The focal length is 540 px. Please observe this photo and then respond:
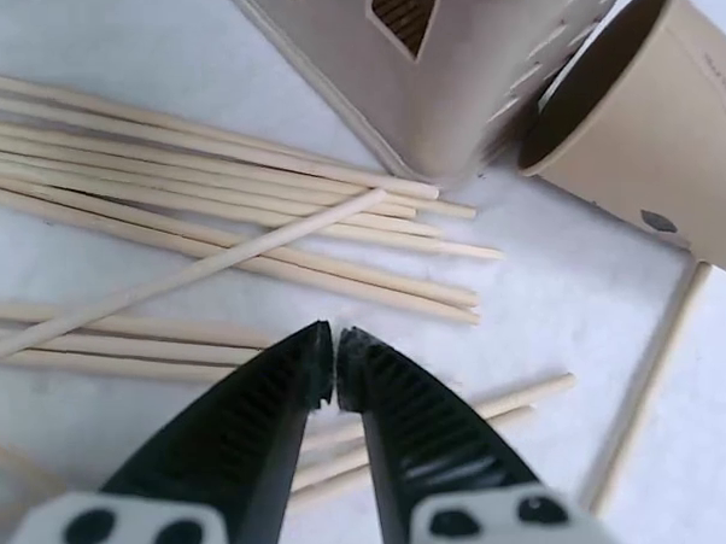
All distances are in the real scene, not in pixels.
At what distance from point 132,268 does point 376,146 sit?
3.92 inches

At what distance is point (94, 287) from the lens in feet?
0.613

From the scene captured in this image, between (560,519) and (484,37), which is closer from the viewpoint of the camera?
(560,519)

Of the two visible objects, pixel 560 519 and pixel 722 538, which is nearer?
pixel 560 519

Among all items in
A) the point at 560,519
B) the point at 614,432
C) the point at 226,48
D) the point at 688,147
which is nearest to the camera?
the point at 560,519

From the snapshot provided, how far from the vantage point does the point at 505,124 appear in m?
0.194

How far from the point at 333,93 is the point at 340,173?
0.109 ft

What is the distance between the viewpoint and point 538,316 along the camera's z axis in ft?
0.663

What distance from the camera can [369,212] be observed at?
8.03 inches

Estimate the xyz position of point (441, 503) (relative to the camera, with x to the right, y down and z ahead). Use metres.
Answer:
(0.011, 0.033, 0.079)

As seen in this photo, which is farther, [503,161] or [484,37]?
[503,161]

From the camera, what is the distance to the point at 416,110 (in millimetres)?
175

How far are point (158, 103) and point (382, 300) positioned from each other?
0.382 ft

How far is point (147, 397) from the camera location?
178 millimetres

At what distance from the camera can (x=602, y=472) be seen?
18.7 centimetres

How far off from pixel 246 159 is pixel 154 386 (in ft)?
0.285

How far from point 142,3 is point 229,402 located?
0.193m

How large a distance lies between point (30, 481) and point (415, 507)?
140 millimetres

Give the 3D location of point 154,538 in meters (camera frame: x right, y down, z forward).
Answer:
(-0.027, 0.035, 0.071)

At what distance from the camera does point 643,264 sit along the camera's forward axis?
8.42 inches

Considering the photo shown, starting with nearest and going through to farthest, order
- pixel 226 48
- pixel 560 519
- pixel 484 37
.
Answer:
1. pixel 560 519
2. pixel 484 37
3. pixel 226 48

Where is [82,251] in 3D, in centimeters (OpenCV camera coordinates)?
(-9.7, -0.7, 19.0)

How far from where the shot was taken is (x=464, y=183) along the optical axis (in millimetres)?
216
